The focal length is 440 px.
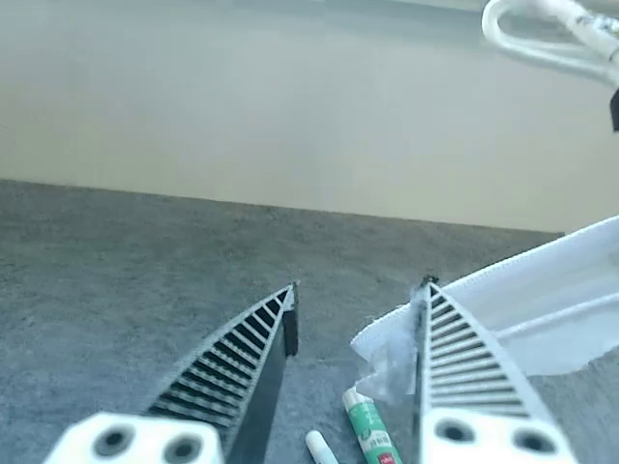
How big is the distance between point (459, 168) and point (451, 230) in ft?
0.263

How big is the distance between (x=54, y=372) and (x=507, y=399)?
0.318 meters

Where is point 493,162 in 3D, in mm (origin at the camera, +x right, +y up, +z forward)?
(213, 79, 502)

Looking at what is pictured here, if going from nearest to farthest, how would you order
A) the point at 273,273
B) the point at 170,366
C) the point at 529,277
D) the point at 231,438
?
the point at 231,438 → the point at 529,277 → the point at 170,366 → the point at 273,273

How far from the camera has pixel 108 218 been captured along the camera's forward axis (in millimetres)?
484

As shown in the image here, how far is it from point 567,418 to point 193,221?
1.289 ft

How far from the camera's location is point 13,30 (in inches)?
17.64

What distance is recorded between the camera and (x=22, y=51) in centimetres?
45.9

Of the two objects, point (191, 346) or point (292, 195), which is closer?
point (191, 346)

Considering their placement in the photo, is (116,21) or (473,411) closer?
(473,411)

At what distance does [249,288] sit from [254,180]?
0.163m

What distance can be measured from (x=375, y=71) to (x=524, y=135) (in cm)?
18.2

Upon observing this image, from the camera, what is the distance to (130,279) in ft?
1.316

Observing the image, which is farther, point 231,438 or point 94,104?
point 94,104

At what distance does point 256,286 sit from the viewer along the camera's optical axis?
16.23 inches

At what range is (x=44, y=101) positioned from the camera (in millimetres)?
485

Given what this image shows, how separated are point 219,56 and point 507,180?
35.1cm

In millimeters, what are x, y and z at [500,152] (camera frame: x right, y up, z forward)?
(218, 90, 495)

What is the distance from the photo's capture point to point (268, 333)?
4.48 inches

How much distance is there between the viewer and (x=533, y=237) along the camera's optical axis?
0.547m

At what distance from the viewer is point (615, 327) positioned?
14.0cm

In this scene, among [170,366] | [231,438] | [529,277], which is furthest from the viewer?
[170,366]

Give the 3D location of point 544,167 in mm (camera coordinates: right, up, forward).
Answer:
(271, 73, 503)
